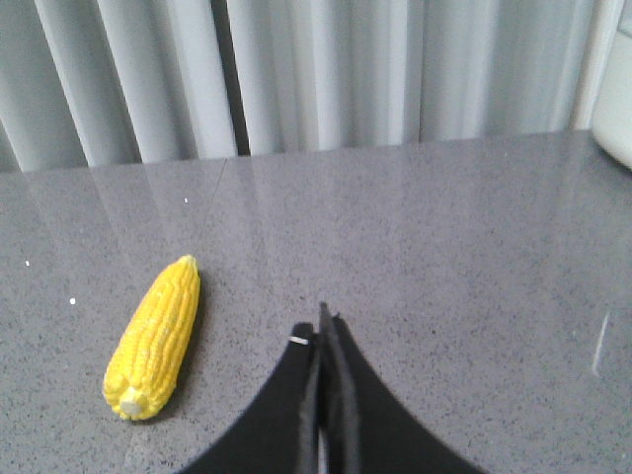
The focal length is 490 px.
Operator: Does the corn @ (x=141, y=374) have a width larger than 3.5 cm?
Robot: yep
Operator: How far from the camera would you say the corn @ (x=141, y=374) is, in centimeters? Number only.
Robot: 34.6
